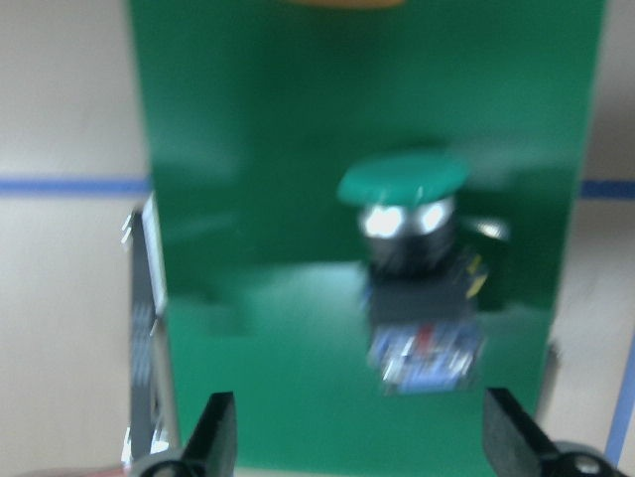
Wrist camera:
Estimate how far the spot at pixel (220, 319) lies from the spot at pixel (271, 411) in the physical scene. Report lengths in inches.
roughly 2 in
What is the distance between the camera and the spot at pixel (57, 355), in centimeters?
roughly 28 cm
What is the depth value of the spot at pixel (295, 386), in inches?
roughly 7 in
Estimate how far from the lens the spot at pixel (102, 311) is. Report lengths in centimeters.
roughly 27 cm
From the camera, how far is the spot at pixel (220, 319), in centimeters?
roughly 18 cm
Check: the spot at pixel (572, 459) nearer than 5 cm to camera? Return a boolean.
false
